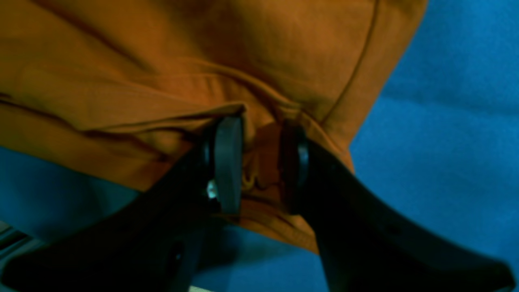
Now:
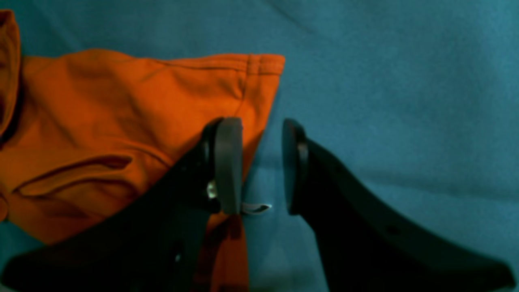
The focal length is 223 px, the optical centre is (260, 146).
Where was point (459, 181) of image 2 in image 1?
[429, 87]
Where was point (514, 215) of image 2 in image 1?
[478, 125]
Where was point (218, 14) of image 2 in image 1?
out of view
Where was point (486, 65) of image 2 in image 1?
out of view
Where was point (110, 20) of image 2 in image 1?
out of view
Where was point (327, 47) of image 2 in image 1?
out of view
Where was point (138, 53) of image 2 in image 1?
out of view
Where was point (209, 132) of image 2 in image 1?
on the gripper
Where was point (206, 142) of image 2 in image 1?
on the gripper
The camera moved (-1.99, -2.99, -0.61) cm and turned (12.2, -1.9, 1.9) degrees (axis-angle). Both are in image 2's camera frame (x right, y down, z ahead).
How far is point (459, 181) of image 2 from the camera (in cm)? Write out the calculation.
Match in image 1: (429, 87)
Lens distortion: small
Corrected for the turn = (429, 87) rotated by (-12.2, 1.9, -1.9) degrees = (433, 129)
Shift in y = 129 - 181 = -52 px
Pixels from centre = 129 - 146 = -17 px
Depth = (focal length * move down - pixels from centre * move ahead) / shift = (223 * (-2.99) - (-17) * (-0.61)) / (-52) = (-666.77 - 10.37) / (-52) = -677.14 / (-52) = 13.0 cm
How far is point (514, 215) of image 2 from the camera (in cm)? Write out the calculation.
Match in image 1: (478, 125)
Lens distortion: too large to triangulate
Depth by eye ≈ 12.4 cm
